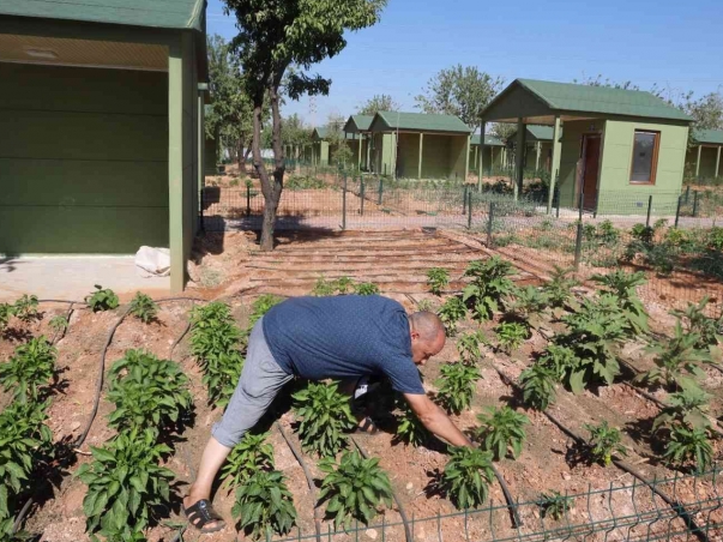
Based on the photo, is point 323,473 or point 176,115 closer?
point 323,473

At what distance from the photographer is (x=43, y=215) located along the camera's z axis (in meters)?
9.65

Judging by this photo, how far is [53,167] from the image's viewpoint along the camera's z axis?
9.56m

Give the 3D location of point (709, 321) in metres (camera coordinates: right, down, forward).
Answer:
(3.52, 0.52, 6.26)

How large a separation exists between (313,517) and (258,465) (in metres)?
0.55

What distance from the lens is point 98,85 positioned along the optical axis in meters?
9.42

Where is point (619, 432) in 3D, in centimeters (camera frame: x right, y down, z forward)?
(201, 126, 484)

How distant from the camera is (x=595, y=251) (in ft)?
37.0

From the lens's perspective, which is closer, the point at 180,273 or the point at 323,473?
the point at 323,473

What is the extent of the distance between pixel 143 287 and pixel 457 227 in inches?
316

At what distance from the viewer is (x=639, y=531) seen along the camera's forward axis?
3888mm

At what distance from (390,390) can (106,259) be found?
6.22 meters

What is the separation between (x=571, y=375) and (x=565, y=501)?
2.06 metres

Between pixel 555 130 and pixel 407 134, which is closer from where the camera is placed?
pixel 555 130

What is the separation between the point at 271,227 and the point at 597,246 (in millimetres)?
6041

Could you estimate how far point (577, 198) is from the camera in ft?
64.4

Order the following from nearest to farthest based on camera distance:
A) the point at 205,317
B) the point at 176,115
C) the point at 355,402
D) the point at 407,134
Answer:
the point at 355,402
the point at 205,317
the point at 176,115
the point at 407,134

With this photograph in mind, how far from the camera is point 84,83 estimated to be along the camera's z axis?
938 cm

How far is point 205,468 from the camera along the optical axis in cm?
390

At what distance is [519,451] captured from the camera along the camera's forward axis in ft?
13.7

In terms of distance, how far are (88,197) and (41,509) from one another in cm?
665

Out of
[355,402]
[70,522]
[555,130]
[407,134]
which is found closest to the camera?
[70,522]

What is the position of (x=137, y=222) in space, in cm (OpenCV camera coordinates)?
(-349, -76, 993)
